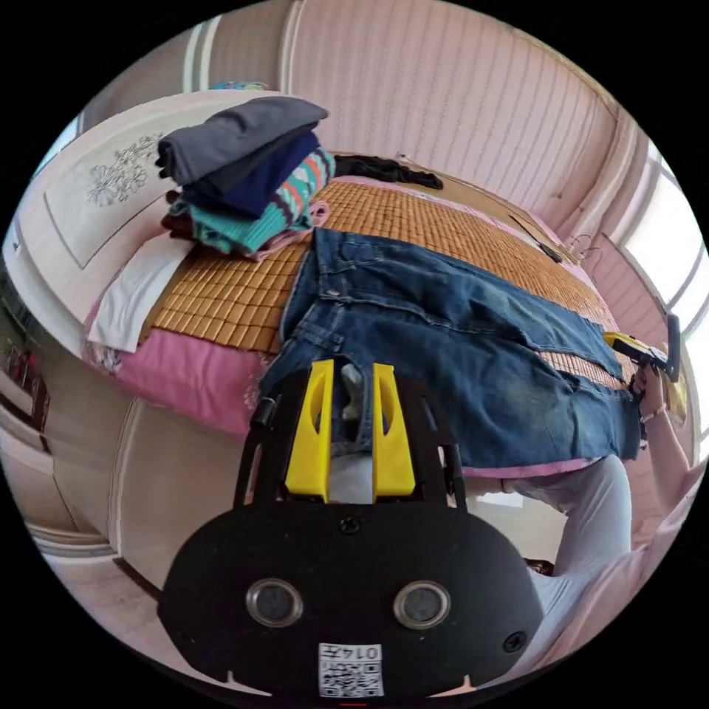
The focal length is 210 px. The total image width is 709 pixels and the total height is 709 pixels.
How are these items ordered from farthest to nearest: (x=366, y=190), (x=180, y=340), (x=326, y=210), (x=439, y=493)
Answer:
1. (x=366, y=190)
2. (x=326, y=210)
3. (x=180, y=340)
4. (x=439, y=493)

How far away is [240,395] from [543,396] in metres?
0.53

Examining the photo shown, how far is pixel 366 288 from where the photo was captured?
37.4 cm

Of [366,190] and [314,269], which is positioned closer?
[314,269]

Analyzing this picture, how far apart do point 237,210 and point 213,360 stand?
26.2 centimetres

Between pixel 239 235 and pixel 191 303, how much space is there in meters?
0.17

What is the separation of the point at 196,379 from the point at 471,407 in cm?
42.9

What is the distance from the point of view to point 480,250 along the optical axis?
1.908 feet

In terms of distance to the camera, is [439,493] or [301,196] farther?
[301,196]

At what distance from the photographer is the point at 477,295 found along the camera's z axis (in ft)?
1.33

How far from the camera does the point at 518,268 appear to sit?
0.59m

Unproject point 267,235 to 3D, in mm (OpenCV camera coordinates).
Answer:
(-169, -237, 326)

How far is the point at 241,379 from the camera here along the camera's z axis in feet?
0.93

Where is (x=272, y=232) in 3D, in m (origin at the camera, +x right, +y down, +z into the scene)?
(-0.163, -0.247, 0.330)

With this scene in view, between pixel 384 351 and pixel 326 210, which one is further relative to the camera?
pixel 326 210

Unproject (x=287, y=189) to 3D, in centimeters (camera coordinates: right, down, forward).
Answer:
(-13.7, -33.6, 30.6)

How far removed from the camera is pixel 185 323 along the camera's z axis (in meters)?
0.30

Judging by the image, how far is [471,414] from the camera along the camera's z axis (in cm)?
27.4

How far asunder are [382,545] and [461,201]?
1417 mm

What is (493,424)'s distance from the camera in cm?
27.0

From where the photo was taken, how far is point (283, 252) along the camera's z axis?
0.42 m

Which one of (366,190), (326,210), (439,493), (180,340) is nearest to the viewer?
(439,493)

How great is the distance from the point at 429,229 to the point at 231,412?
0.74 m
